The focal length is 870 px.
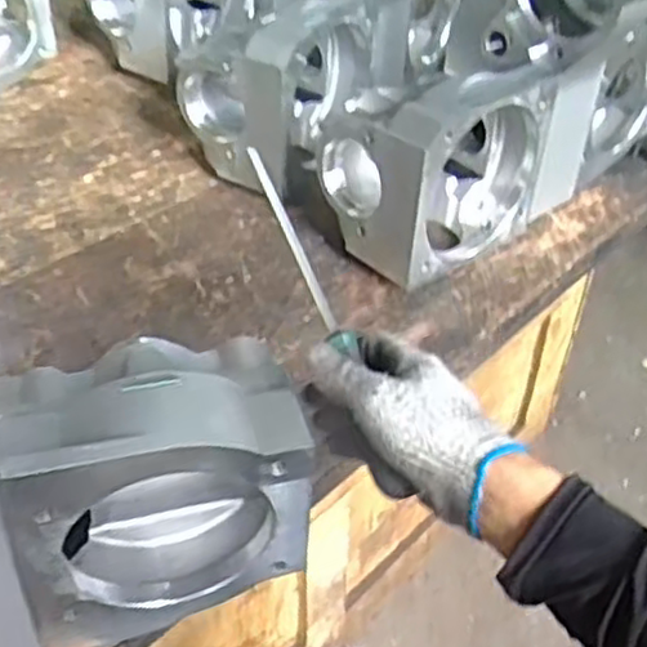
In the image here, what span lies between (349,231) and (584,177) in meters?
0.33

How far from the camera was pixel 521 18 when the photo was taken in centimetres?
82.9

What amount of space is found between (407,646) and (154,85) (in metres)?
0.80

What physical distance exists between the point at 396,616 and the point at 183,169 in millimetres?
632

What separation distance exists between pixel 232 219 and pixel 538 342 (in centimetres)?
52.2

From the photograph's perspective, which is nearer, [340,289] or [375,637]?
[340,289]

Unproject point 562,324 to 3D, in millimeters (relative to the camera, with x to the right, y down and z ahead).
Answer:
(346, 1, 1242)

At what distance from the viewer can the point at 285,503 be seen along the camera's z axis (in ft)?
1.74

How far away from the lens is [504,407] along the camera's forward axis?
1.25 m

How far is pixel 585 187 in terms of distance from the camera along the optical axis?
40.03 inches

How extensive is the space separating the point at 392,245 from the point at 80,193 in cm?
36.3

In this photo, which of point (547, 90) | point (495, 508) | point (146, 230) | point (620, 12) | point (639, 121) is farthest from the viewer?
point (639, 121)

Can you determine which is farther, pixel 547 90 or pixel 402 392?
pixel 547 90

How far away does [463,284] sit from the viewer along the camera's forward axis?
867mm

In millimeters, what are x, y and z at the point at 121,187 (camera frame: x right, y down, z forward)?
(-222, -150, 966)

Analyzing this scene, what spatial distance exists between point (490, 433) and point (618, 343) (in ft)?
4.06

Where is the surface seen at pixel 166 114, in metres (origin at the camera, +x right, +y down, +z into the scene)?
(-0.197, -0.264, 1.100)

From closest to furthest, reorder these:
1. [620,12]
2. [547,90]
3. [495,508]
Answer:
[495,508] → [620,12] → [547,90]

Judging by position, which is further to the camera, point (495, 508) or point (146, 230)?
point (146, 230)

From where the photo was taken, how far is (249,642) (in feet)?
3.15

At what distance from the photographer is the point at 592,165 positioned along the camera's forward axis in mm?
1016

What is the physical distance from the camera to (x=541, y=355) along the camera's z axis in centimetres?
125.8

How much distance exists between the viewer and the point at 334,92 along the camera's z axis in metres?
1.03
